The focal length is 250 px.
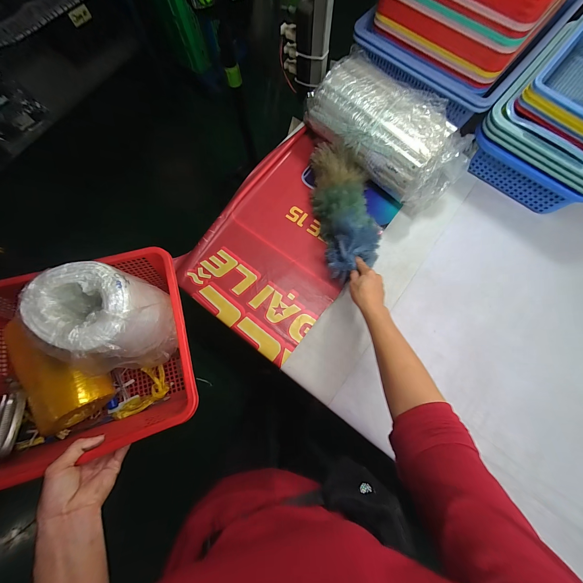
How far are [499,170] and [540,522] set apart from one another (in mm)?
748

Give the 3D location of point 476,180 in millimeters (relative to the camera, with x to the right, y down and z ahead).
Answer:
(476, -285, 645)

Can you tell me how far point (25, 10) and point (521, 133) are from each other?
2.036 m

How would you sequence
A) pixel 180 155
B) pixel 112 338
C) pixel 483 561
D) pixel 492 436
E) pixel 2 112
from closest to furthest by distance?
pixel 483 561
pixel 112 338
pixel 492 436
pixel 2 112
pixel 180 155

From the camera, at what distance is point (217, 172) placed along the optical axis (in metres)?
2.032

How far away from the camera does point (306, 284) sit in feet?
1.957

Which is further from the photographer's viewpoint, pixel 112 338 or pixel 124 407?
pixel 124 407

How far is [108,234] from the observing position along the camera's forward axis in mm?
1685

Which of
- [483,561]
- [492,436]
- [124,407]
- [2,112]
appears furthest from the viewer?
[2,112]

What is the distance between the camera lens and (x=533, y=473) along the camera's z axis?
1.659 ft

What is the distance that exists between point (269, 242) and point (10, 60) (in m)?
1.641

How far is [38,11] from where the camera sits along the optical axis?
1.172m

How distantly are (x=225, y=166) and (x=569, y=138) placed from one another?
201.3 cm

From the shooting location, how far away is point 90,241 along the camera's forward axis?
162.9 cm

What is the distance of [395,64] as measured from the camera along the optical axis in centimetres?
60.2

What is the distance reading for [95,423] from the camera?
0.399 metres

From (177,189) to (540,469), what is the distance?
2.331 meters

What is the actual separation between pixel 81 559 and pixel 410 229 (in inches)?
30.05

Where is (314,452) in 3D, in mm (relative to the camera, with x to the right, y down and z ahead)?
(87, 603, 938)

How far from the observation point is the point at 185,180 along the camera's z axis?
196.5 cm

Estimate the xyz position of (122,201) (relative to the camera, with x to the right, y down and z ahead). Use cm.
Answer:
(-122.5, -65.5, 181.6)

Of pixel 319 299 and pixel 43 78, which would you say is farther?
pixel 43 78
